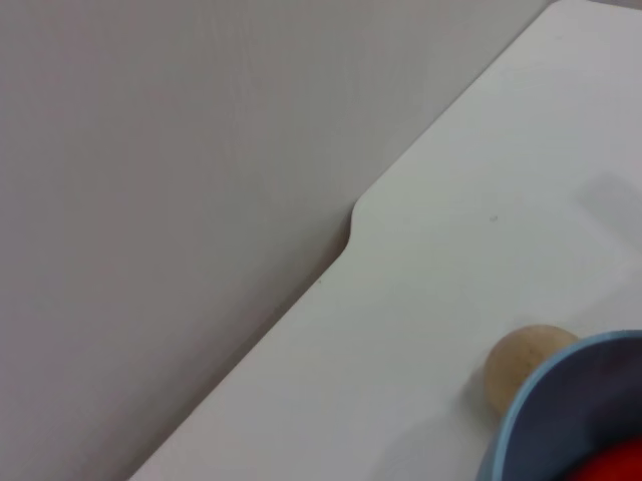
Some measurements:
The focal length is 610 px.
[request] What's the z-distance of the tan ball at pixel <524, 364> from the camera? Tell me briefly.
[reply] Roughly 316 mm.
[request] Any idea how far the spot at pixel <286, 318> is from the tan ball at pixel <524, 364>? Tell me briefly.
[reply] Best guess: 157 mm.
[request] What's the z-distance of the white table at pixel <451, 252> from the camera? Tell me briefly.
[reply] Looks like 428 mm.
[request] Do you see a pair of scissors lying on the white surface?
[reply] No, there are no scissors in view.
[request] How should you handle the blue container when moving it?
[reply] Grip it firmly and keep it upright so the red thing inside doesn't fall out.
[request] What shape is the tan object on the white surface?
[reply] It looks round.
